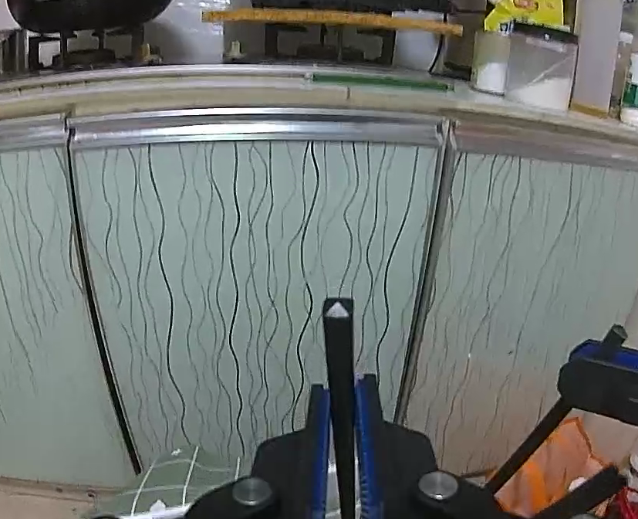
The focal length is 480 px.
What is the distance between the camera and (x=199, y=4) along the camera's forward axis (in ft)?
3.05

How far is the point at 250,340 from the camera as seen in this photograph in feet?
2.11

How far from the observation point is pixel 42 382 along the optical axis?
0.63m

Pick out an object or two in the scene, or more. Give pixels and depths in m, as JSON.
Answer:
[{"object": "black chopstick", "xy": [339, 357], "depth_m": 0.105}, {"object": "counter", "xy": [261, 99], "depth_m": 0.503}, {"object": "pale green cabinet doors", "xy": [253, 265], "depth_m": 0.592}]

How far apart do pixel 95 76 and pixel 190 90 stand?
0.16 m

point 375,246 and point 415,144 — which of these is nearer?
point 415,144

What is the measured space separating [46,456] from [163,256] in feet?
1.58

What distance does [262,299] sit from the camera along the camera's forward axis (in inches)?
24.23

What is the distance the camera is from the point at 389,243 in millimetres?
602

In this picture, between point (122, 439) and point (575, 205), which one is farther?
point (122, 439)

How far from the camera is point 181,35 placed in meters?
0.96

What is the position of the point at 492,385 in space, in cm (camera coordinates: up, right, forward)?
(-20.6, 28.7, 72.9)

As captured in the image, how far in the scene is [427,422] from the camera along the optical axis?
74.5cm

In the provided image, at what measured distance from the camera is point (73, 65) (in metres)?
0.68

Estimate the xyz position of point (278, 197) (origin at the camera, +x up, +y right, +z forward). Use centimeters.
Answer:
(7.3, -4.8, 55.7)

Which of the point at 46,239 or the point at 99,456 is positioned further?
the point at 99,456

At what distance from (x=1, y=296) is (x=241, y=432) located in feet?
1.40

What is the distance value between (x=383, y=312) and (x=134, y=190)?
0.36 metres
